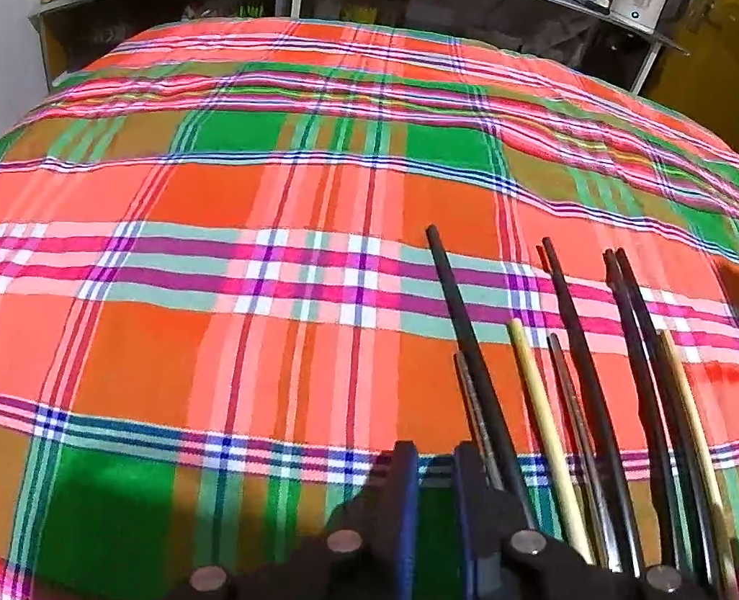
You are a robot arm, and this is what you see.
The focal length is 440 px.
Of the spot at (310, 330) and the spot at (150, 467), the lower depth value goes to the spot at (150, 467).
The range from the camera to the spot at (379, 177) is 7.7 in.
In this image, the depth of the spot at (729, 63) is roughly 38.5 in.
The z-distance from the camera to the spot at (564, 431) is 5.2 in.
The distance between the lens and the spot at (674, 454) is 5.0 in.
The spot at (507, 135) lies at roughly 9.4 in from the camera.
